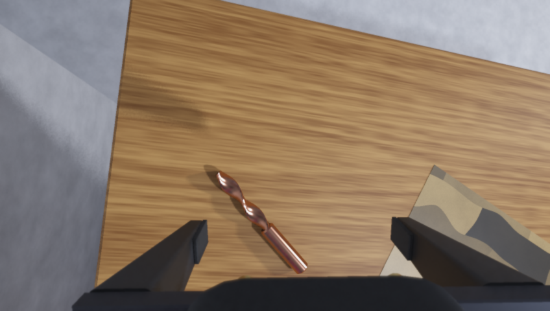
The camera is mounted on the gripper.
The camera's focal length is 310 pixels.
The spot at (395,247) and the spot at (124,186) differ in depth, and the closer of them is the spot at (124,186).
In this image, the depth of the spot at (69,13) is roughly 0.80 m.
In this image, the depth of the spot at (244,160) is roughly 0.22 m.
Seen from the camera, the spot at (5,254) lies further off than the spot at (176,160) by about 0.18 m.
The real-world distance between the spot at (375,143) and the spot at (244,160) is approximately 0.10 m.
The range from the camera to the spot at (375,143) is 0.24 m.
